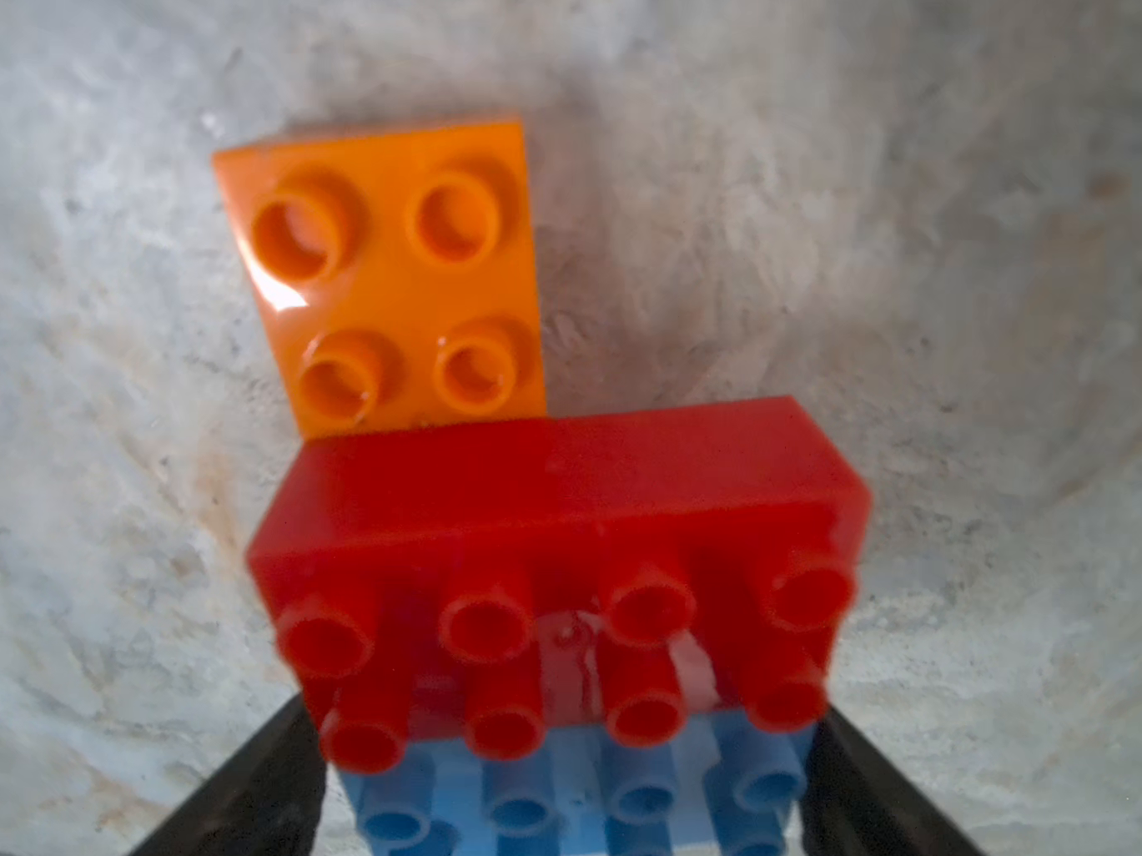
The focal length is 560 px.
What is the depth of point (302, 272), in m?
0.06
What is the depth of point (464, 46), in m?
0.07
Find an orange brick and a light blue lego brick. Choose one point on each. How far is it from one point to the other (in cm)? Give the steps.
Orange brick: pixel (384, 226), depth ≈ 6.4 cm
Light blue lego brick: pixel (741, 803), depth ≈ 7.9 cm
Offset in the image plane ≈ 8.5 cm
Depth offset = 7.9 − 6.4 = 1.5 cm
Total distance = √(offset in the image plane² + depth offset²) = √(8.5² + 1.5²) = 8.6 cm
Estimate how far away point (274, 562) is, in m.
0.06
